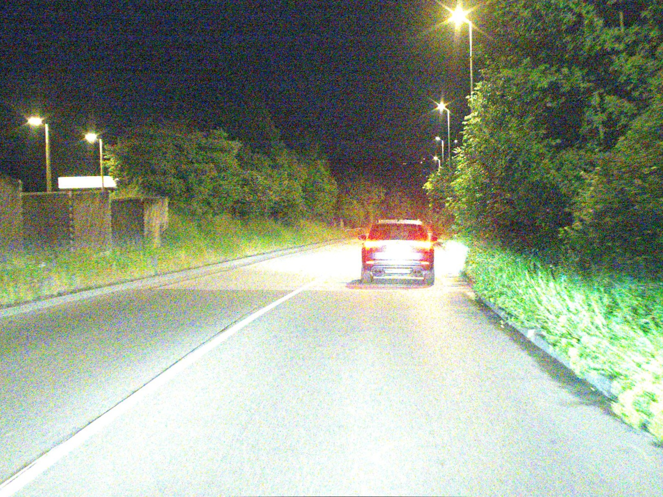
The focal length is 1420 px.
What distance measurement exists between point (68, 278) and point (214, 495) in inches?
749

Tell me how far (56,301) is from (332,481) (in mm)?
17094

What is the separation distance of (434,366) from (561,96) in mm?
6494

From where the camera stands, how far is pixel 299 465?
29.1 feet

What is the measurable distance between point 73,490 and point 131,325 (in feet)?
41.5

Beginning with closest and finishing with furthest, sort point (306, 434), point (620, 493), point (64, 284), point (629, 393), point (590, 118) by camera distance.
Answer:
point (620, 493) → point (306, 434) → point (629, 393) → point (590, 118) → point (64, 284)

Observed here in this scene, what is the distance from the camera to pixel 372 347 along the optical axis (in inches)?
679

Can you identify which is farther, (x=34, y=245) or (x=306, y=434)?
(x=34, y=245)

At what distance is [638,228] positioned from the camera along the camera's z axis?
13012 mm

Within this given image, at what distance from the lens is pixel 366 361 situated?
1547 centimetres

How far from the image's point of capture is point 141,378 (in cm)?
1371

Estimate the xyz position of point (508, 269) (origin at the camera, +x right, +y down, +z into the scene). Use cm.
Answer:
(300, 35, 2409)

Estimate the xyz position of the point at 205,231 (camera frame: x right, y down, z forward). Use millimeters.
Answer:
(-4049, -553, 45744)

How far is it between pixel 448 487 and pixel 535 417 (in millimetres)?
3121

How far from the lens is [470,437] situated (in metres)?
10.1

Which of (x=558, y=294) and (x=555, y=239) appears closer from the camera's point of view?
(x=558, y=294)

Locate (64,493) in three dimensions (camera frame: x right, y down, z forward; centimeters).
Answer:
(-149, 136, 793)

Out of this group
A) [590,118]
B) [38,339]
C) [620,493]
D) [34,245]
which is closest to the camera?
[620,493]

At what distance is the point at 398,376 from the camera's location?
1401 cm

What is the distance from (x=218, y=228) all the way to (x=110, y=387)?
1481 inches

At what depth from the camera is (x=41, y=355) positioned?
1604 cm

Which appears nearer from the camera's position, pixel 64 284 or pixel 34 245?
pixel 64 284

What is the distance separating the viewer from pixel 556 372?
47.9 feet
